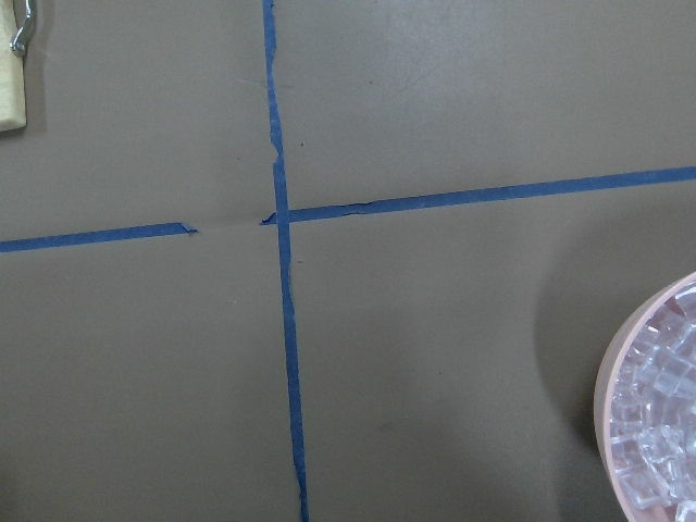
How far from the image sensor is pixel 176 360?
414mm

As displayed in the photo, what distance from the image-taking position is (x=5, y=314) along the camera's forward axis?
43.5 cm

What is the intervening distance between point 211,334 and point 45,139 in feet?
0.75

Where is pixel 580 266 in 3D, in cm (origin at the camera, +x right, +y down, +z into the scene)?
(17.4, 0.6, 37.9)

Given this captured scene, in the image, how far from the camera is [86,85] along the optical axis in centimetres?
43.8

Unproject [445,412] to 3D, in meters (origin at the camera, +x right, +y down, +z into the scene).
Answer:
(0.074, 0.118, 0.386)

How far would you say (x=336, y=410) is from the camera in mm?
396

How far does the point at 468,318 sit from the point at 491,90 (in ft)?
0.59

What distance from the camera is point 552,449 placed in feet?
1.23

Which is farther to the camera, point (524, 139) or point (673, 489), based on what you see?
point (524, 139)

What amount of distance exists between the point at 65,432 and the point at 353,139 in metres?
0.34

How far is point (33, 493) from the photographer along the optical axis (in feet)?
1.39

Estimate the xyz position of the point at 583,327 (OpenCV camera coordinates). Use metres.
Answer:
(0.175, 0.051, 0.376)

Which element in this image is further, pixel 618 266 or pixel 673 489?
pixel 618 266

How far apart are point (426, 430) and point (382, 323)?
88 mm

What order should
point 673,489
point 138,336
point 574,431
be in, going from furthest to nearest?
point 138,336 > point 574,431 > point 673,489

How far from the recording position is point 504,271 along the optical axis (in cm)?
38.6

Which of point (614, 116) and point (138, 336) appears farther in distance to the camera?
point (138, 336)

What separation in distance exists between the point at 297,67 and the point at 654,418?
36.4 centimetres

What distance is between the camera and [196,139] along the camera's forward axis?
1.386 ft

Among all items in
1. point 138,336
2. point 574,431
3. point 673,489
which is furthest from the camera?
point 138,336

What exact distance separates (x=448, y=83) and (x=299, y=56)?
4.89 inches

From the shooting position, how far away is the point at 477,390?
384 millimetres
